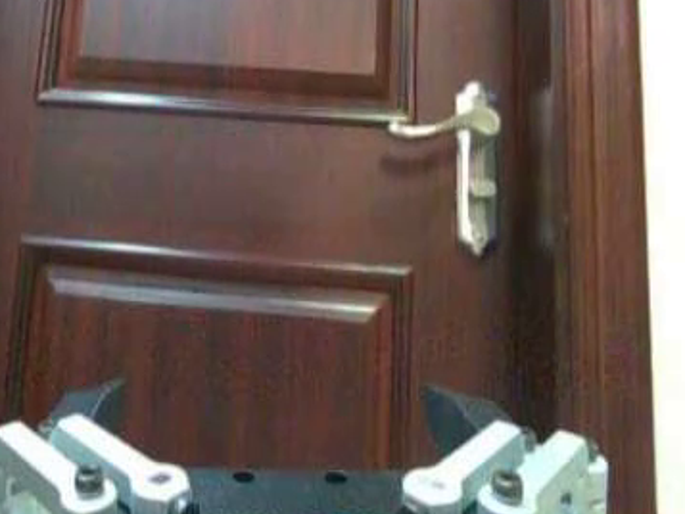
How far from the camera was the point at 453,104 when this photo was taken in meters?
0.731

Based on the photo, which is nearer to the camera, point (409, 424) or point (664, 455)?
point (664, 455)

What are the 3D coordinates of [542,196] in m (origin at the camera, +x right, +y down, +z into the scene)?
(0.197, -0.047, 0.663)

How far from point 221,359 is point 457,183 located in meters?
0.300

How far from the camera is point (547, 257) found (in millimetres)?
650

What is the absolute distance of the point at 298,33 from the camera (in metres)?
0.723

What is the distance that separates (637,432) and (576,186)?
168 millimetres

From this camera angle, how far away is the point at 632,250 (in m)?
0.608

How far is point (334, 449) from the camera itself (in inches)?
26.87

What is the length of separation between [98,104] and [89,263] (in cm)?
14.2

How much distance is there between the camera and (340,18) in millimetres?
729

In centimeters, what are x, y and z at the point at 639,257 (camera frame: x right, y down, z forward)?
(26.3, -0.1, 60.7)

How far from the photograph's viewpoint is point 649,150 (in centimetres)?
63.8

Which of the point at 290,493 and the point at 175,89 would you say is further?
the point at 175,89

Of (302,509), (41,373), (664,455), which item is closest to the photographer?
(302,509)

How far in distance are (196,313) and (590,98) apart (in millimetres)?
429

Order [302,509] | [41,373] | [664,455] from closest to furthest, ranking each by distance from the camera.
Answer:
[302,509] < [664,455] < [41,373]

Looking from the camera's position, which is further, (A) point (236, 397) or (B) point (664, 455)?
(A) point (236, 397)

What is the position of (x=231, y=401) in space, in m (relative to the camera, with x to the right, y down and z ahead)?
(-0.122, 0.117, 0.678)

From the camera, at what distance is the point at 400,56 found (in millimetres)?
730

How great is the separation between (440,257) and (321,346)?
0.149m

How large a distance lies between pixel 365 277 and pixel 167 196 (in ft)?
0.762

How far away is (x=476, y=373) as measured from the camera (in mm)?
701
